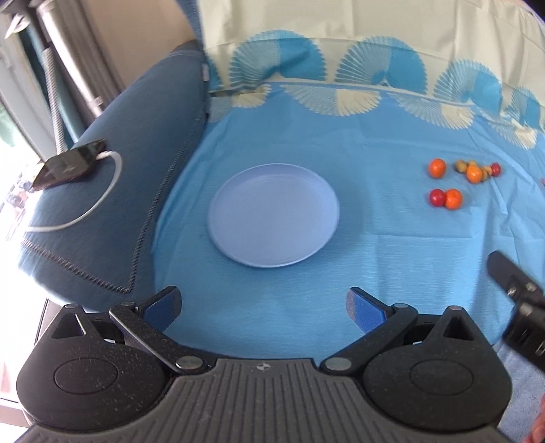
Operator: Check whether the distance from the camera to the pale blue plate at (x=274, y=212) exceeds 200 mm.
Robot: yes
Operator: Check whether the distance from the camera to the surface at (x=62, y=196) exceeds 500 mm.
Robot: no
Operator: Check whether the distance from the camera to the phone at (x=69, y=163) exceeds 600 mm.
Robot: no
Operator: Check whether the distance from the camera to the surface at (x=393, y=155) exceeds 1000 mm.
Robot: no
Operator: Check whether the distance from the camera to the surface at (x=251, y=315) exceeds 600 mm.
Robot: no
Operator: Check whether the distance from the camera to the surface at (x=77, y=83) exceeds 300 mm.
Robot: yes
